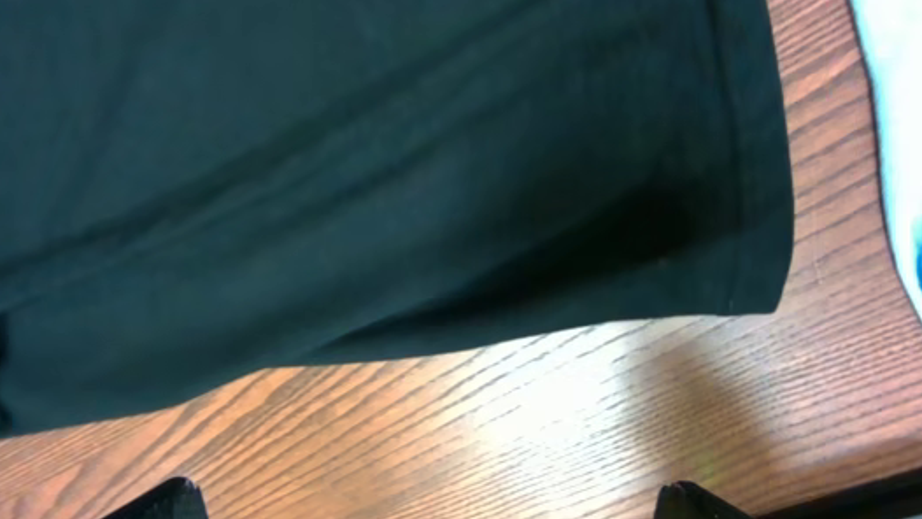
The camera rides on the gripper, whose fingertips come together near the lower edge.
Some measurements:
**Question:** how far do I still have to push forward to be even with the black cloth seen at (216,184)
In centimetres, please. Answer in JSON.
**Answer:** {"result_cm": 19.6}

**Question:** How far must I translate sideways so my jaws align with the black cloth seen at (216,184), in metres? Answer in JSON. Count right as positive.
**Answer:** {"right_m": -0.102}

